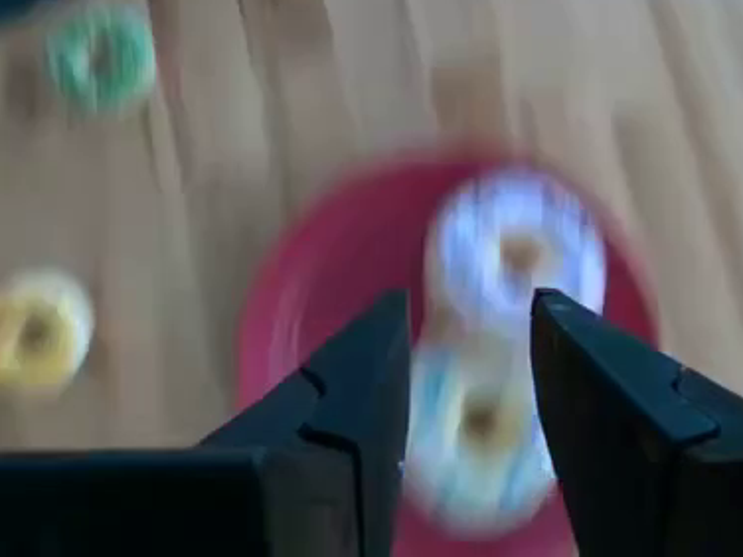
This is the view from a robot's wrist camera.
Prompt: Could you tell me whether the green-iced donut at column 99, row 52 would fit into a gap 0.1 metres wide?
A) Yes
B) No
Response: A) Yes

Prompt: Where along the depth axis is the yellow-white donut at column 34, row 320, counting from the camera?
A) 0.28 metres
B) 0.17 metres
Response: A) 0.28 metres

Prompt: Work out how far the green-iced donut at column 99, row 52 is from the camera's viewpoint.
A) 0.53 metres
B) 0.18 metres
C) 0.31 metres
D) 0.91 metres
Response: C) 0.31 metres

